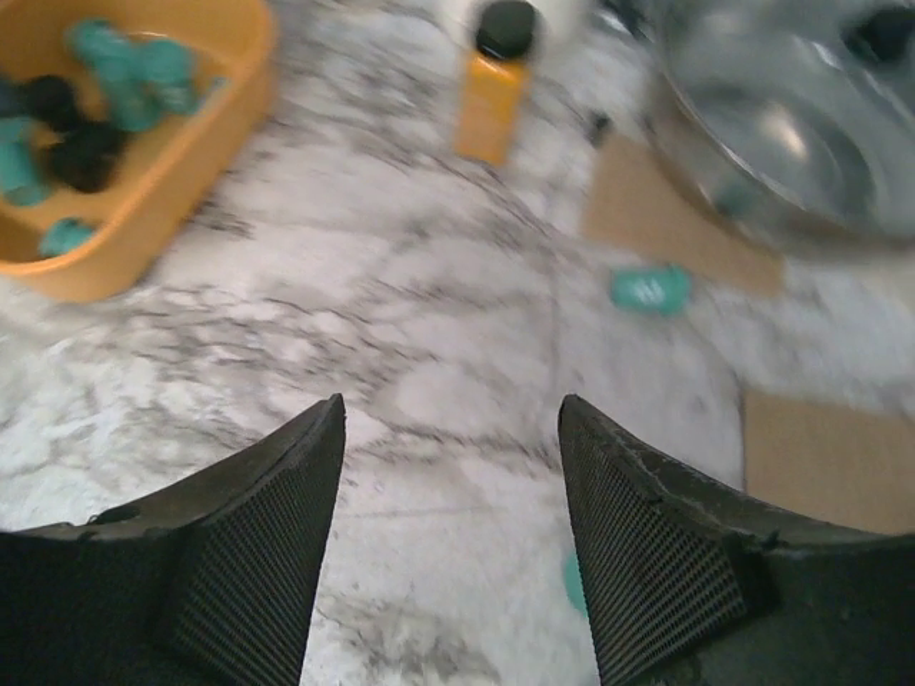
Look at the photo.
With respect to the gripper tips, the lateral displacement of the shallow orange-yellow plastic tray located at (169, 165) is one hundred sixty millimetres left.
Only counting the approach direction, the shallow orange-yellow plastic tray is forward of the fingertip plane by two hundred millimetres.
